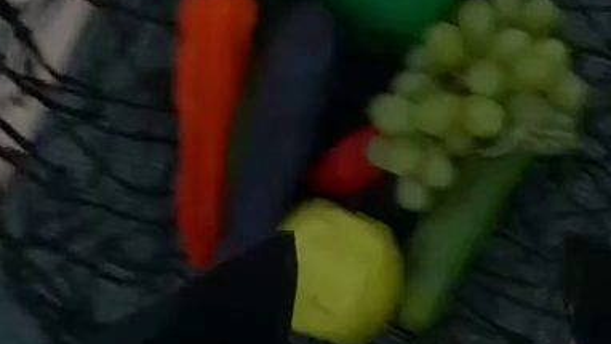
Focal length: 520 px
The point at column 98, row 311 and the lemon at column 344, row 269 are 158 mm apart.
The carrot at column 211, row 101 and the dark aubergine at column 280, row 117 sit about 36 mm from each other.
distance from the point at column 442, row 300 to the cucumber at column 453, row 232 is roughly 37 mm
